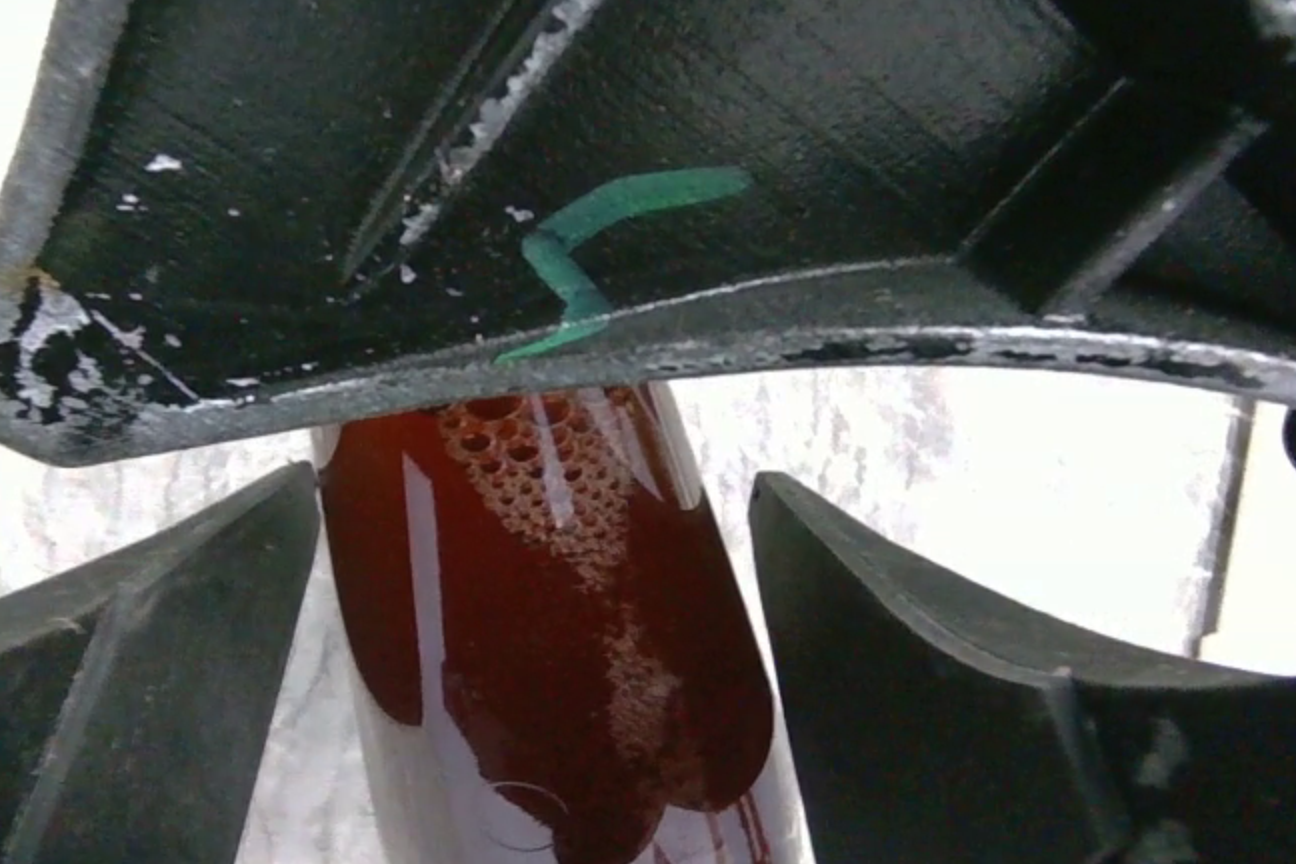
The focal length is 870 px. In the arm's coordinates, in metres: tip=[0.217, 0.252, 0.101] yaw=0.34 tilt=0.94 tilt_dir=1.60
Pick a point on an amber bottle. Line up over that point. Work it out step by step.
Amber bottle: pixel (567, 707)
Going straight down, the gripper lands at: (528, 492)
Gap right in the image: about -0.013 m, after correcting for the viewing angle (in raw pixels, the point is right of the landing spot)
Gap up in the image: about -0.019 m
Image right, in the arm's axes = (cos(yaw), sin(yaw)) = (cos(0.34), sin(0.34)) = (0.943, 0.333)
Image up, in the arm's axes = (-sin(yaw), cos(yaw)) = (-0.333, 0.943)
Move = gap right * image right + gap up * image up = -0.013 * (0.943, 0.333) + (-0.019) * (-0.333, 0.943) = (-0.006, -0.022) m
New position = tip + move = (0.217, 0.252) + (-0.006, -0.022) = (0.211, 0.230) m
Distance to move = sqrt((-0.006)^2 + (-0.022)^2) = 0.023 m
Lined up before the move (within 0.02 m)? 0.023 >= 0.02, so no
